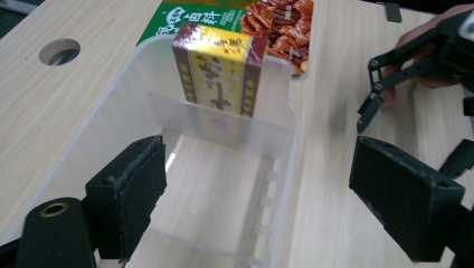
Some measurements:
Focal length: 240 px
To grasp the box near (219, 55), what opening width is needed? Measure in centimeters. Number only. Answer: 5.6
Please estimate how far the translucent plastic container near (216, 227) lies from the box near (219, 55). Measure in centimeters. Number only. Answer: 14.9
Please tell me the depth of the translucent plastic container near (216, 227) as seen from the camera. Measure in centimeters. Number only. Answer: 21.8
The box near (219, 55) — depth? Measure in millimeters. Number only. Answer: 150
